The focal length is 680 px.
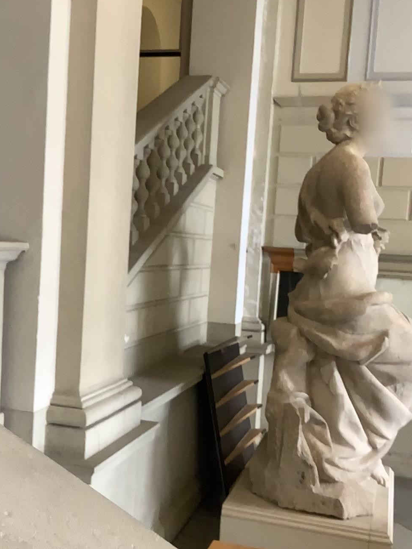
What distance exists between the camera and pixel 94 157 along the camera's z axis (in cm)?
353

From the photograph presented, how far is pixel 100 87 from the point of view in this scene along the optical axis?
3481 millimetres

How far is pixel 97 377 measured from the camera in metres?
3.64

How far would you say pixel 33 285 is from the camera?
3280 mm

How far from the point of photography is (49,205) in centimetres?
330

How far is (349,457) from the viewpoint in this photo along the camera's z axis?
15.9 ft

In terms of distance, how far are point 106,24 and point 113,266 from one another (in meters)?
1.24

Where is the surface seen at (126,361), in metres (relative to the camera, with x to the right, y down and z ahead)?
(-0.47, 0.52, 4.03)

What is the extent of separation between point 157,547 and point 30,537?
0.18 metres

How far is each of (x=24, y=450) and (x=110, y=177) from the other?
9.51 ft

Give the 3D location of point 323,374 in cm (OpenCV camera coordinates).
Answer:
(85, 72, 491)

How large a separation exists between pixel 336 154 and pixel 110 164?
6.68 ft

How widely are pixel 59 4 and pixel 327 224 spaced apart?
2.55 m

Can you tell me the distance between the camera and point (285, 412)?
16.1 ft

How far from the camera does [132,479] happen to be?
3.78 m

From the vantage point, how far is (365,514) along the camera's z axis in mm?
4814

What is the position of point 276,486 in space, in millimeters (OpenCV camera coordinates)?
(499, 1507, 4839)
